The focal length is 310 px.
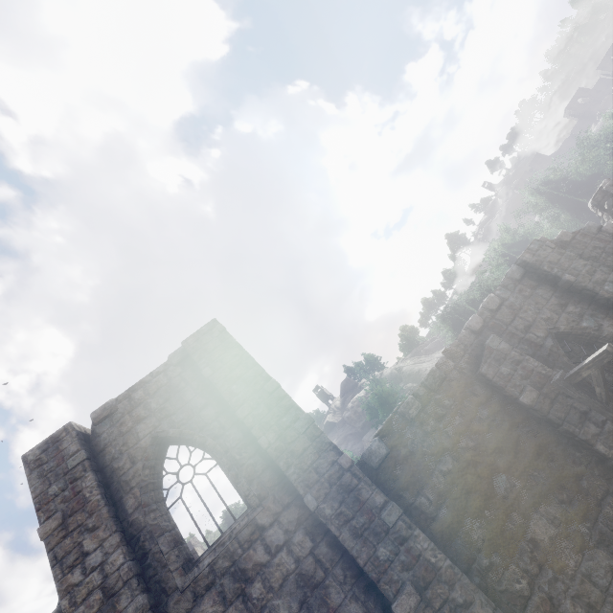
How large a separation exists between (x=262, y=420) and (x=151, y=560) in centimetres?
359

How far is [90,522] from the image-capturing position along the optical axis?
6.80 metres

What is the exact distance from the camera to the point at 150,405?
28.5 feet

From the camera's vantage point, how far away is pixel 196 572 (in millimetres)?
6375

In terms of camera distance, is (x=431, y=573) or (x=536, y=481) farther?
(x=536, y=481)

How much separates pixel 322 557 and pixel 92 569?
4.72 m

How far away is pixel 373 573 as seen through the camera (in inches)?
232

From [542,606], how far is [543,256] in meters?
9.29

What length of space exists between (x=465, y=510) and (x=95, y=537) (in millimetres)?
8008

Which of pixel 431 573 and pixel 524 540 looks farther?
pixel 524 540

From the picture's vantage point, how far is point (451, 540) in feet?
20.8

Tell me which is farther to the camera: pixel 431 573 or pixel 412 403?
pixel 412 403

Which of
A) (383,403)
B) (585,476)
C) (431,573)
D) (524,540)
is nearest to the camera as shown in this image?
(431,573)

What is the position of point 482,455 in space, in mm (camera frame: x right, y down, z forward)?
(4142, 3510, 7223)

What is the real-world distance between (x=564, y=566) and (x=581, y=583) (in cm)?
32

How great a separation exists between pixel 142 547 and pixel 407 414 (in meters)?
6.77

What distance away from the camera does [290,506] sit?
6934mm

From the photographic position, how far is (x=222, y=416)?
8.32 metres

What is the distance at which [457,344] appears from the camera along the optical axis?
29.5 feet

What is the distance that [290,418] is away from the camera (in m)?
7.82

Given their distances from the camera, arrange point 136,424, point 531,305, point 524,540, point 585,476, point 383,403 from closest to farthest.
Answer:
1. point 524,540
2. point 585,476
3. point 136,424
4. point 531,305
5. point 383,403

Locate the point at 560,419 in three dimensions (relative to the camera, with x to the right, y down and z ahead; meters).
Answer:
(6.03, 2.67, 7.27)

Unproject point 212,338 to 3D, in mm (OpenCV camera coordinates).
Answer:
(-2922, 994, 9492)
